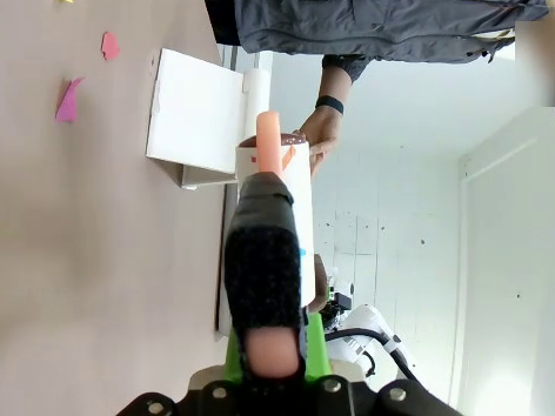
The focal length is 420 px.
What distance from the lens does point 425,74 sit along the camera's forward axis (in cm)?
299.4

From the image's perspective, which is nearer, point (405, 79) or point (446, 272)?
point (405, 79)

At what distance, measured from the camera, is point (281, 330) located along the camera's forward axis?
99 millimetres

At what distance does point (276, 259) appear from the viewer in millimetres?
93

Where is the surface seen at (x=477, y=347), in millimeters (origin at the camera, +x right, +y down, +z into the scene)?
(1780, 1213, 3333)

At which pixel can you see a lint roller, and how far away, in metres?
(263, 269), 0.094 metres

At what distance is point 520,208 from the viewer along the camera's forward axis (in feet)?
9.739

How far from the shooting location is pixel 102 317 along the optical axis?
270mm

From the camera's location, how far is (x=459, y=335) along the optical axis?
12.075 ft

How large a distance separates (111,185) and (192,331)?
12.88 inches

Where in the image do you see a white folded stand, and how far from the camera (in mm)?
(195,116), 364 mm

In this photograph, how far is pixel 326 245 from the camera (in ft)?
13.151

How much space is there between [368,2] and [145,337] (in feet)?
1.908

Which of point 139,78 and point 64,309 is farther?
point 139,78

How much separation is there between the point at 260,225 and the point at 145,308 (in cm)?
30.2

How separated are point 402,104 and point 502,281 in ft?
5.522

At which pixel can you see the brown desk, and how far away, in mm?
(33, 281), 186 mm

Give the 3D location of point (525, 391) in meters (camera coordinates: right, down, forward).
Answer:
(1.810, 1.313, 2.523)

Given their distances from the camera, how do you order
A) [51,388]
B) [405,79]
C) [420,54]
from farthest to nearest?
1. [405,79]
2. [420,54]
3. [51,388]

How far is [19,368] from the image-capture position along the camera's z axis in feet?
0.555
